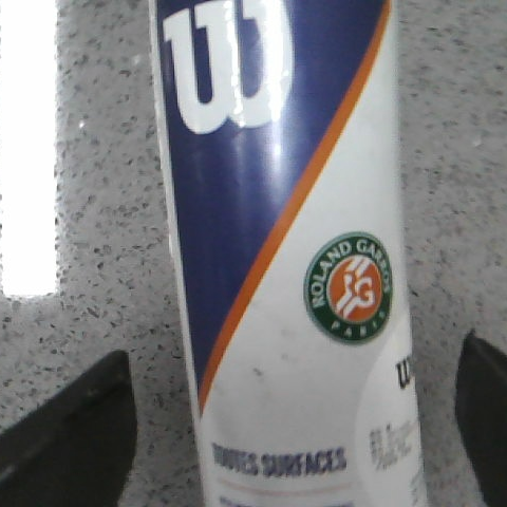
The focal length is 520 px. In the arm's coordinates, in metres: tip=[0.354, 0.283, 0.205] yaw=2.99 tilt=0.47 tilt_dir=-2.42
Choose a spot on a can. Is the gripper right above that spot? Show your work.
Can: pixel (316, 391)
Where the gripper would land: (296, 382)
Offset right in the picture ≈ -0.004 m
Offset up in the picture ≈ 0.005 m
Picture right, in the arm's axes = (cos(yaw), sin(yaw)) = (cos(2.99), sin(2.99)) = (-0.989, 0.151)
Picture up, in the arm's axes = (-sin(yaw), cos(yaw)) = (-0.151, -0.989)
Move = offset right × picture right + offset up × picture up = -0.004 × (-0.989, 0.151) + 0.005 × (-0.151, -0.989) = (0.003, -0.006) m
Goal = tip + move = (0.354, 0.283) + (0.003, -0.006) = (0.357, 0.277) m
Length of the move = √(0.003² + (-0.006)²) = 0.007 m
Lined up (within 0.02 m)? 0.007 < 0.02, so yes
